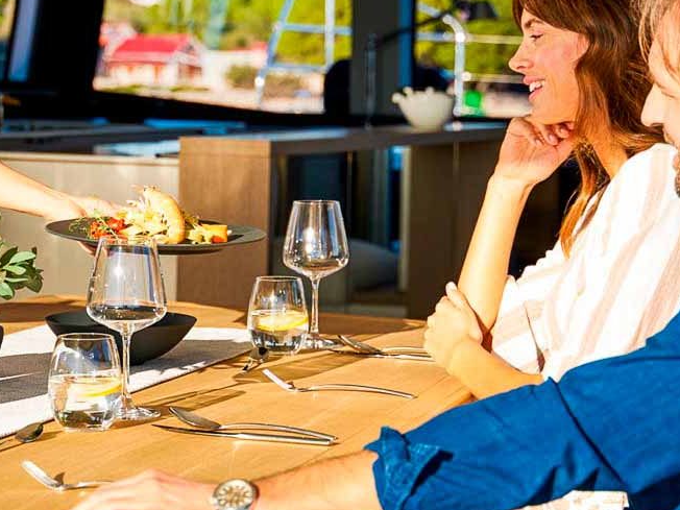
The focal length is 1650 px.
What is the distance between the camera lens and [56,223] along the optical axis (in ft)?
8.39

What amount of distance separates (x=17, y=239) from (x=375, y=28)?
154 inches

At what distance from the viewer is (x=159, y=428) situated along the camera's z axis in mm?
2008

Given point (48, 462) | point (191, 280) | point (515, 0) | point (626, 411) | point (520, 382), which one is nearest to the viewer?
point (626, 411)

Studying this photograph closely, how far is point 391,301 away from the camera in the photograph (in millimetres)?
6653

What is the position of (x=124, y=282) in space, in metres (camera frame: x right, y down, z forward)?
(-0.26, 0.03, 1.96)

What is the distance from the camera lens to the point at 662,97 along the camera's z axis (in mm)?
1587

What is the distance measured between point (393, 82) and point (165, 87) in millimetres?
1342

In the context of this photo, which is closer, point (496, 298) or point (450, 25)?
point (496, 298)

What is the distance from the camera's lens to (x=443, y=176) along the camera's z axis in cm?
707

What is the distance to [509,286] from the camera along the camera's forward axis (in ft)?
8.94

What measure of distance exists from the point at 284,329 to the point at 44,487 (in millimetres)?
827

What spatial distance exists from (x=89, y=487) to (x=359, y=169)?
4.73m

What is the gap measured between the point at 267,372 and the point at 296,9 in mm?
7143

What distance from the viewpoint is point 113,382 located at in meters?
1.92

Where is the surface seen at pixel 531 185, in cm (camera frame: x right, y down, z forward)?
(30, -11, 265)

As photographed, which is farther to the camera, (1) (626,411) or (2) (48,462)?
(2) (48,462)

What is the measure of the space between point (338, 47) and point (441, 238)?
2601 mm

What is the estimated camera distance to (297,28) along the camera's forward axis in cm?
935

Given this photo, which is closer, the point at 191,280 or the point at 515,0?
the point at 515,0

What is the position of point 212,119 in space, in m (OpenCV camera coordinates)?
(-0.73, -0.78, 9.44)

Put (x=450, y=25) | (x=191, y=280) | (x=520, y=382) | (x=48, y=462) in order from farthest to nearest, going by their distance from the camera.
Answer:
(x=450, y=25) → (x=191, y=280) → (x=520, y=382) → (x=48, y=462)

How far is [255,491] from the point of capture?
1.54 metres
